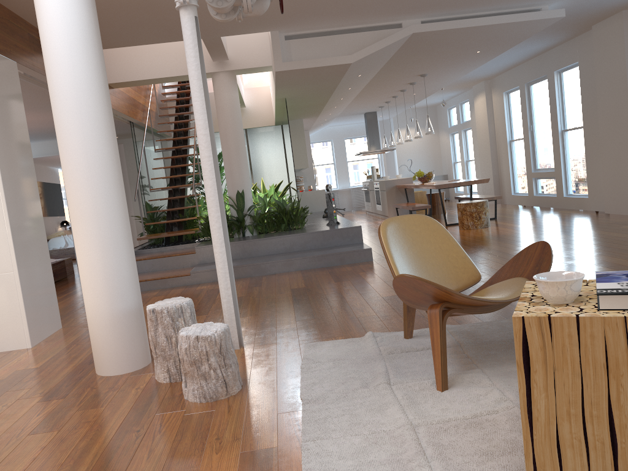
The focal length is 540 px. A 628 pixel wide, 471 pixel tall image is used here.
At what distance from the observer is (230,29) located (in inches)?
228

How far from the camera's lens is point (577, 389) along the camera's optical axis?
1574mm

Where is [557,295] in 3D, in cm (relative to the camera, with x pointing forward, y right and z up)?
(168, 75, -18)

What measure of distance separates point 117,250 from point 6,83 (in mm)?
2118

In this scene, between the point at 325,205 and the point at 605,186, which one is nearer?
the point at 605,186

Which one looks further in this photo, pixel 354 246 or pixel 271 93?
pixel 271 93

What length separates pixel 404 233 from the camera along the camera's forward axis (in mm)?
3038

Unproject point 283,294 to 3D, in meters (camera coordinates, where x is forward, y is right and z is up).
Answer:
(5.02, -0.29, -0.54)

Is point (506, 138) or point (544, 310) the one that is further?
point (506, 138)

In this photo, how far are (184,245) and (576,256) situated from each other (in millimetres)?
4719

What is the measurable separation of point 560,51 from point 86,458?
9225 millimetres

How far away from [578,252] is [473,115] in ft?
27.7

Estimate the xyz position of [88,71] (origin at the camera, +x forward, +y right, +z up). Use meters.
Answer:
(3.09, -1.28, 0.93)

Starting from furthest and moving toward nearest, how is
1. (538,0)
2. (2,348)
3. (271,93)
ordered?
(271,93) → (538,0) → (2,348)

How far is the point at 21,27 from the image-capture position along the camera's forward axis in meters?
4.70

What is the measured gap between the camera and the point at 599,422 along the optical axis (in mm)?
1560

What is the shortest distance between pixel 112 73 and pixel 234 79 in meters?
1.57

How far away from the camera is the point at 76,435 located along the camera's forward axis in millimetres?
2422

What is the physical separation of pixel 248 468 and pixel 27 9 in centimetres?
435

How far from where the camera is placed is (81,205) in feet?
10.2

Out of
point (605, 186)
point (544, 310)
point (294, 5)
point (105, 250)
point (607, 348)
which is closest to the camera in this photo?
point (607, 348)

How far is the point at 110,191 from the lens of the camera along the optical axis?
10.4 ft

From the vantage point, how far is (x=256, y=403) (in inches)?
99.9
